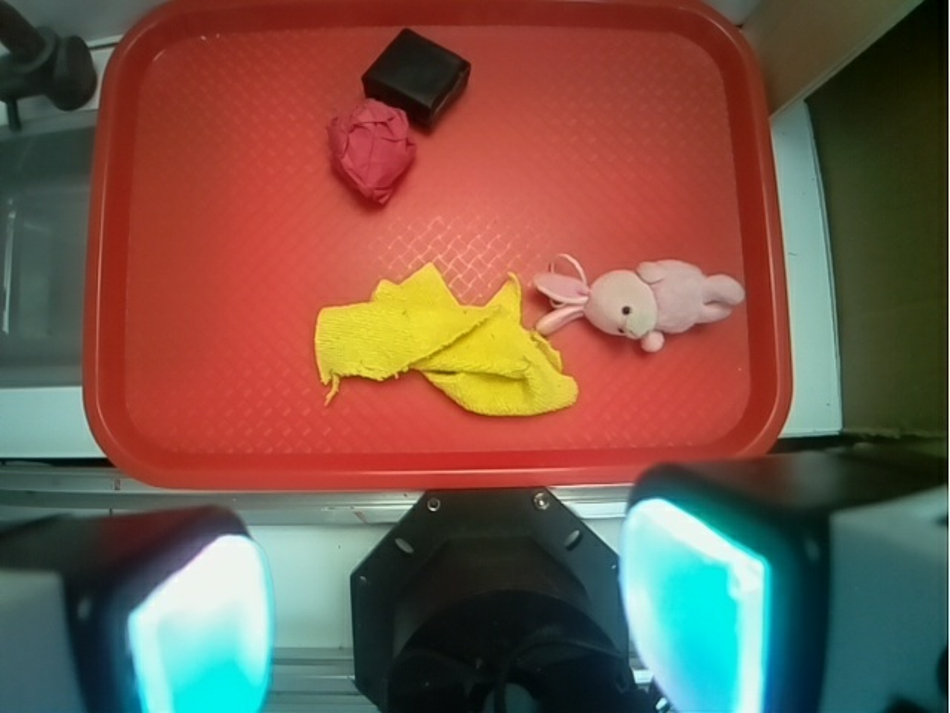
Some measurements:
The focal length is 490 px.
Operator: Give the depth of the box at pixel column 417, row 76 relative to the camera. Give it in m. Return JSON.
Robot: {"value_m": 0.271}
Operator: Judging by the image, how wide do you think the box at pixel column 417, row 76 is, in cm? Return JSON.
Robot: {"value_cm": 5.0}
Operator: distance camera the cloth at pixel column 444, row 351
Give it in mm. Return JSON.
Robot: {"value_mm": 273}
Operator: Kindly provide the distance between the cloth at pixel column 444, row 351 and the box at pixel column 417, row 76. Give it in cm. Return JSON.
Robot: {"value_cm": 15.6}
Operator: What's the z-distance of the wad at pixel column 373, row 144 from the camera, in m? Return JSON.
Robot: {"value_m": 0.271}
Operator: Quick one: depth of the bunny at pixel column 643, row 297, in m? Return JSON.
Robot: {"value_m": 0.265}
